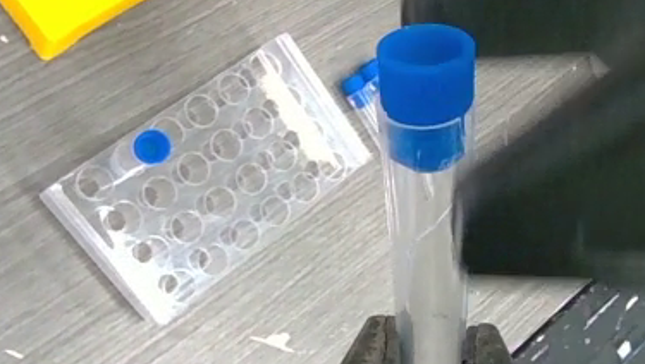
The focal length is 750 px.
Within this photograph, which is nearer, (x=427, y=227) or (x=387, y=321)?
(x=427, y=227)

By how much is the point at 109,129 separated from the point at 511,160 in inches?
12.72

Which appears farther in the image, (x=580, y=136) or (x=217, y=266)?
(x=217, y=266)

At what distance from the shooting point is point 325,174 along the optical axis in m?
0.377

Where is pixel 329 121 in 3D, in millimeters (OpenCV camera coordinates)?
(5, -30, 377)

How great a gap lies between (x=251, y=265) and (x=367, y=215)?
0.072m

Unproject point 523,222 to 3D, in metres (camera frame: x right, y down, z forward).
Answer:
(0.020, 0.004, 0.070)

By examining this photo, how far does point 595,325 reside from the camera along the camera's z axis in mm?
482

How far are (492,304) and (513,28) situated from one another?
0.354 m

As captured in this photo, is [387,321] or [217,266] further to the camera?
[217,266]

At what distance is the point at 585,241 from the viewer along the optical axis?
7.1 centimetres

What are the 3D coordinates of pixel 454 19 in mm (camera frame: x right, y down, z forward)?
(21, -25, 116)

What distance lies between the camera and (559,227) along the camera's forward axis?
0.070m

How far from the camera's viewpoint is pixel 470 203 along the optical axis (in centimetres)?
7.1

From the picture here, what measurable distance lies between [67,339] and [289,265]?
0.366 ft

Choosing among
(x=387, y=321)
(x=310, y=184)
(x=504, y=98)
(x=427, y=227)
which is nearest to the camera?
(x=427, y=227)

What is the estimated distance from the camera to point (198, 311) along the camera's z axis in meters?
0.379

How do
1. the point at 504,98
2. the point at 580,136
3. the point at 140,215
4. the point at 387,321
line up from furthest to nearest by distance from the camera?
1. the point at 504,98
2. the point at 140,215
3. the point at 387,321
4. the point at 580,136

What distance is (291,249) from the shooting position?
15.75 inches

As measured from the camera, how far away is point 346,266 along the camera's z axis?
41.2cm

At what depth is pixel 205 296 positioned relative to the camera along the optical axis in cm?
38.1

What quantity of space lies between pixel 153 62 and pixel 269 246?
106mm

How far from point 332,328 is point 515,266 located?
340 mm
